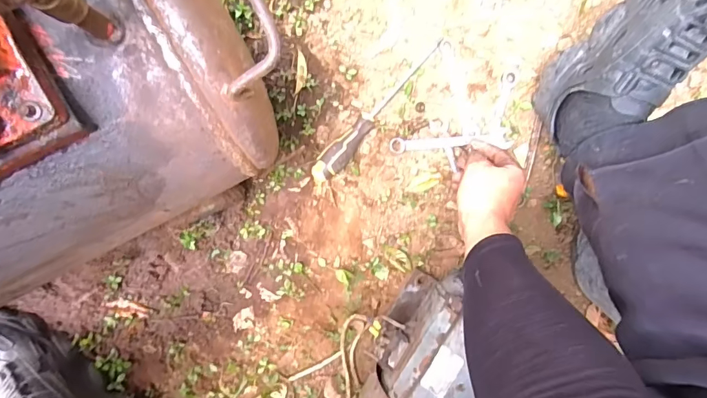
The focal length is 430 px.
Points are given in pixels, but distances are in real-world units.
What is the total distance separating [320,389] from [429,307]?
22.0cm

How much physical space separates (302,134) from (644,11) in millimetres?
395

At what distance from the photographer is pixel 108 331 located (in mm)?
571

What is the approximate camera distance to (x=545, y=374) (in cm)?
28.0

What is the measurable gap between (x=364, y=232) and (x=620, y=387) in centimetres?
37.7

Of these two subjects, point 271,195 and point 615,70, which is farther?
point 271,195

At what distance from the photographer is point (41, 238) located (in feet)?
1.03

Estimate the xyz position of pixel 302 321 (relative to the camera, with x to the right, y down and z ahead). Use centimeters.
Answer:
(-7.0, 17.1, 61.1)

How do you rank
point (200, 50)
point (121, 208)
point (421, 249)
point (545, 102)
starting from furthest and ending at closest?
point (421, 249)
point (545, 102)
point (121, 208)
point (200, 50)

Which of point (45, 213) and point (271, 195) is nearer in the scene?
point (45, 213)

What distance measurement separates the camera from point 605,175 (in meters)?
0.40

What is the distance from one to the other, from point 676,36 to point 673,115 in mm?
77

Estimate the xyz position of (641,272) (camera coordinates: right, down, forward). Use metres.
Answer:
(0.215, 0.055, 0.322)

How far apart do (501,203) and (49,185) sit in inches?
16.18

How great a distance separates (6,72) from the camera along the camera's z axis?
0.24m

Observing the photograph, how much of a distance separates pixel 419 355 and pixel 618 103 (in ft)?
1.15

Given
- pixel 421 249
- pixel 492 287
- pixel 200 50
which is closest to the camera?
pixel 200 50

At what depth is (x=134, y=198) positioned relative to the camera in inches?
12.83

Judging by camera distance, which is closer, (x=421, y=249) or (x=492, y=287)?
(x=492, y=287)

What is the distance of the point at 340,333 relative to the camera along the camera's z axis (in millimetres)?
616

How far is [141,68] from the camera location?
0.28 meters

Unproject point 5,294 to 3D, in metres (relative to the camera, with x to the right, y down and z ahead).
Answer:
(-0.275, 0.075, 0.350)

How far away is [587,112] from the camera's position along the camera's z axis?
473mm
